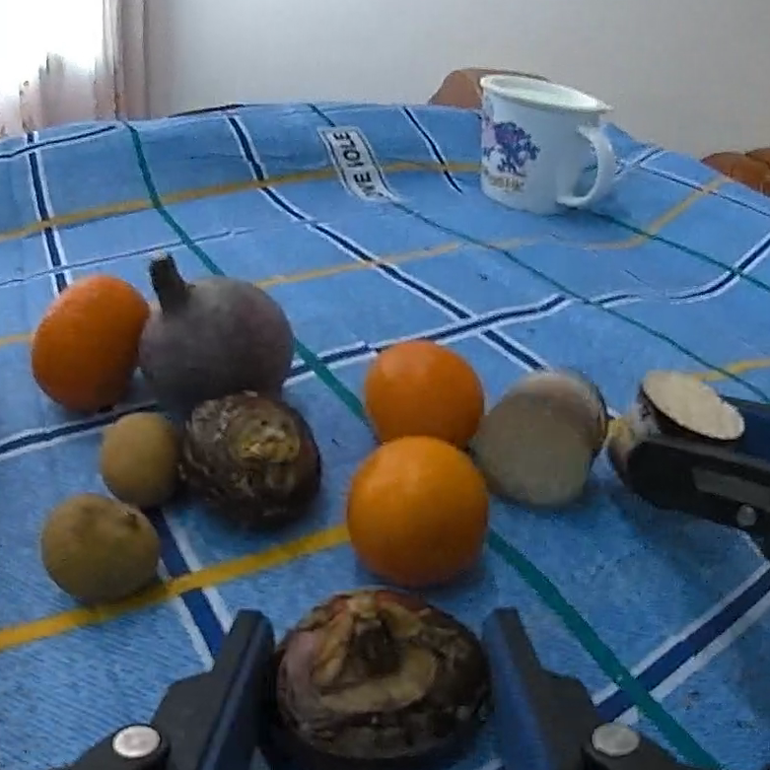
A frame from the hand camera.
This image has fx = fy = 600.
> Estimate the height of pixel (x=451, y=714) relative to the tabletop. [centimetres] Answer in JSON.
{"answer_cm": 1.7}
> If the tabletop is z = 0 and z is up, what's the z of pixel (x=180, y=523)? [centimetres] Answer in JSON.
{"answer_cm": 0.0}
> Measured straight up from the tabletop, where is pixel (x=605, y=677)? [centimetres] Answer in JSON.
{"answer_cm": 0.0}
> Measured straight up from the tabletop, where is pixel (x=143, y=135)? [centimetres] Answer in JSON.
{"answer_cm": 5.5}
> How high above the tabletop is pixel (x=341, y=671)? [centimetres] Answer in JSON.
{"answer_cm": 2.3}
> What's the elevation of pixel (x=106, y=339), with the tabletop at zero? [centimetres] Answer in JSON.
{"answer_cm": 2.7}
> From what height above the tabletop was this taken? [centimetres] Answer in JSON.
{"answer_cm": 11.3}
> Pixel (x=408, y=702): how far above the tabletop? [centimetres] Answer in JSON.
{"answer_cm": 2.2}
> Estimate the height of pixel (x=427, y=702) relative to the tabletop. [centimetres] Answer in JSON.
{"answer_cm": 2.1}
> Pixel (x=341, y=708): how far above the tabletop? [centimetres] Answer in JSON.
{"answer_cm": 2.1}
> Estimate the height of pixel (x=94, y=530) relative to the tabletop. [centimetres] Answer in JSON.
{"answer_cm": 1.9}
